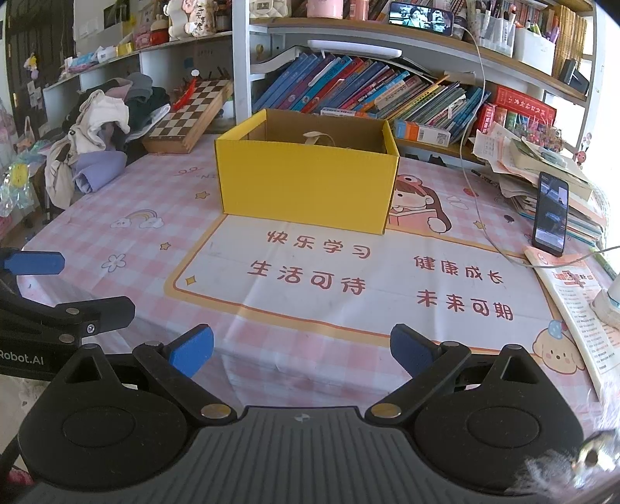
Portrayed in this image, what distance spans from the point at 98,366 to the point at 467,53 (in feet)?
2.831

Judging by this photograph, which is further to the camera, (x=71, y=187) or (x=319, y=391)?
(x=71, y=187)

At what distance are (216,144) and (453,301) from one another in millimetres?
356

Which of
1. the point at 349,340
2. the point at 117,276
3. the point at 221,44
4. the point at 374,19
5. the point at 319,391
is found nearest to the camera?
the point at 319,391

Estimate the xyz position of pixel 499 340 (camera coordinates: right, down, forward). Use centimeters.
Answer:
(22.1, 9.1, 25.8)

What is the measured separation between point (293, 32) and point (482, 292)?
2.567ft

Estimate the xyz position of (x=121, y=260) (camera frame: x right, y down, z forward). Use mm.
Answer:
(-245, 2, 342)

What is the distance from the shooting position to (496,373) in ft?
0.209

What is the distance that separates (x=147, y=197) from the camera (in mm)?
470

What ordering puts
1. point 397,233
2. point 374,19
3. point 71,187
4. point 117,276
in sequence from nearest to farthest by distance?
point 117,276 < point 397,233 < point 374,19 < point 71,187

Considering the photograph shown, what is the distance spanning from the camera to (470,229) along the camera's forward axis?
1.389 feet

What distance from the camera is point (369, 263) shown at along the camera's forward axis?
0.350m

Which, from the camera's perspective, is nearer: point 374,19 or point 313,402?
point 313,402

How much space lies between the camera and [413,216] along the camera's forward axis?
441 millimetres

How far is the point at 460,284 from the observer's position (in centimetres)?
32.5

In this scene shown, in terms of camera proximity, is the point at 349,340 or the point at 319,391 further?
the point at 349,340

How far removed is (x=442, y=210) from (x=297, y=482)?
507mm

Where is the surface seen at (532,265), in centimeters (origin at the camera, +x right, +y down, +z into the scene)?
(35.8, 1.1, 34.3)

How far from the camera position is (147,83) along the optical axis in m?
0.658

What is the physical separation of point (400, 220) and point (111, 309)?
0.404m

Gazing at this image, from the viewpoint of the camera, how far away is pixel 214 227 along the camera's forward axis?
0.401 meters

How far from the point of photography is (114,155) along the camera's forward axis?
0.521m

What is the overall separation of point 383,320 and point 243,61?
68.6 centimetres
